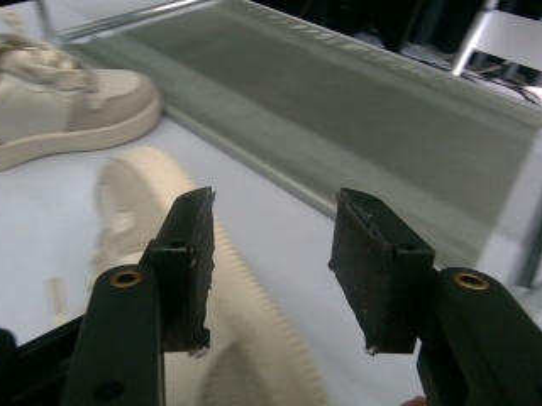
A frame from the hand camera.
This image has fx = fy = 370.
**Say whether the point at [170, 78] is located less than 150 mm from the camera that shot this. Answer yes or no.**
no

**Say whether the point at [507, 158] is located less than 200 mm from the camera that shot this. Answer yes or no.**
no

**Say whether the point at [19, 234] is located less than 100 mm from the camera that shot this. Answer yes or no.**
no

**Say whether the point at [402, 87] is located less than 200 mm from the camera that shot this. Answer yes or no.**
no

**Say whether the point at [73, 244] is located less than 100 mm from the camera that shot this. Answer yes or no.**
no

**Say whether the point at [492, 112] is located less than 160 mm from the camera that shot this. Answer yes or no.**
no

